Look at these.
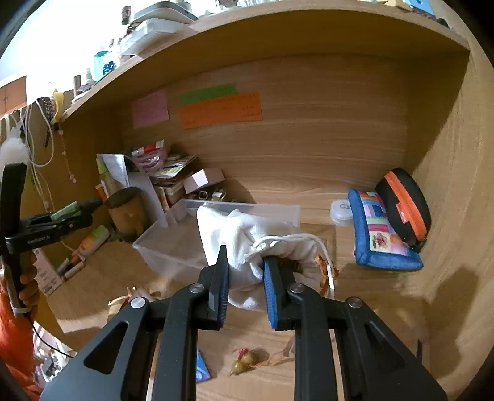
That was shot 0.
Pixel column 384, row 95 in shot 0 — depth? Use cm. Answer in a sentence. The depth is 24.8 cm.
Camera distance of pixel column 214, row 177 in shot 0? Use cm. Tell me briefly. 43.3 cm, roughly.
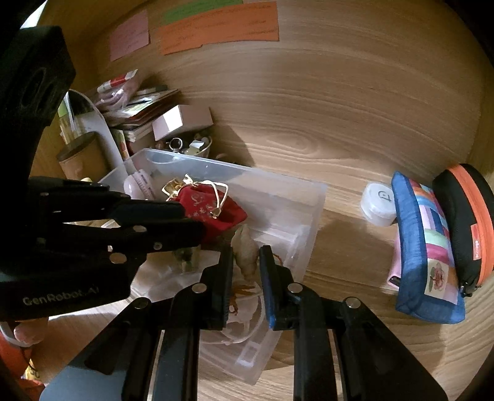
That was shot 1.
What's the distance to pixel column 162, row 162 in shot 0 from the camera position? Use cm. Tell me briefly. 41.0 cm.
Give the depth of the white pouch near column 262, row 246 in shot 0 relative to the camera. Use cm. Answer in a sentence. I'd say 10.0 cm.
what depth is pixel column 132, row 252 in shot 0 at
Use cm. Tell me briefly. Roughly 38.5 cm from the viewpoint.
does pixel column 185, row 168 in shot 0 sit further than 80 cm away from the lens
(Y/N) N
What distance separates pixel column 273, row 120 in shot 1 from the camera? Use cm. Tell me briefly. Somewhere near 25.8 cm.
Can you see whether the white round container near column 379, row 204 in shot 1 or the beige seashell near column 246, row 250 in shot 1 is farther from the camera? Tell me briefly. Looks like the white round container.
